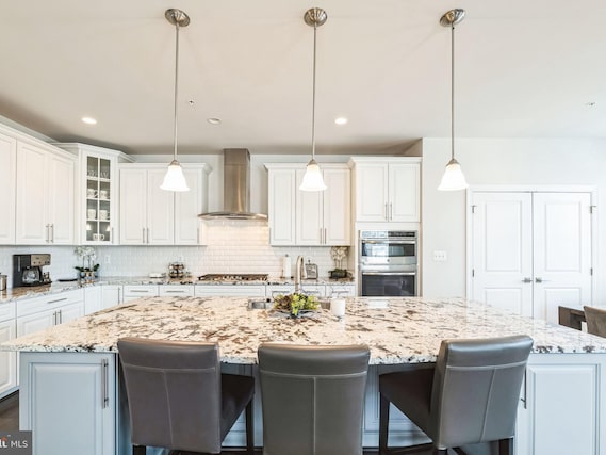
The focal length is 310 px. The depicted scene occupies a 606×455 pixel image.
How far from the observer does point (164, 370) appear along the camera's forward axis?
3.99 ft

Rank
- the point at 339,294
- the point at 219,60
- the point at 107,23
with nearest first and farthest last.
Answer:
the point at 107,23 < the point at 219,60 < the point at 339,294

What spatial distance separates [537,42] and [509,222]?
245 centimetres

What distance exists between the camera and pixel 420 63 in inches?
87.9

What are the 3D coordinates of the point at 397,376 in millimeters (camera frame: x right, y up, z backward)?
(525, -828, -1705)

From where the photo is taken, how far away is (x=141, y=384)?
4.09 ft

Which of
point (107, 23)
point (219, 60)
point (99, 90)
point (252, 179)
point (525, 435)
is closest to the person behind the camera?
point (525, 435)

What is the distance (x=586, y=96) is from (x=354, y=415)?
11.2 feet

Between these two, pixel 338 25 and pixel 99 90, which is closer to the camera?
pixel 338 25

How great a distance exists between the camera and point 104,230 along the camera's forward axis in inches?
160

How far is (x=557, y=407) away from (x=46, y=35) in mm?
3519

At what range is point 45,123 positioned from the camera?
10.8 ft

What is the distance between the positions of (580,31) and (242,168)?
3471 mm

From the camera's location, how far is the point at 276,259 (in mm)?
4476

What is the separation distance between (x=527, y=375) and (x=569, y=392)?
22cm

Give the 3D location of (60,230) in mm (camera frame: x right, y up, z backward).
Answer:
(-2842, -37, -3542)

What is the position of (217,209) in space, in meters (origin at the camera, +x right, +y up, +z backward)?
(-1.28, 0.27, -4.57)

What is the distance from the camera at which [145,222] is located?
4125 millimetres

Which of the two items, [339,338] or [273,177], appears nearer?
[339,338]

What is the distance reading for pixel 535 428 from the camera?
1474mm

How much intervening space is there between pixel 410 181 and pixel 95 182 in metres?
4.09

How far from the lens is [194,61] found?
2.19 metres

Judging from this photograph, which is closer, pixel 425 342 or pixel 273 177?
pixel 425 342
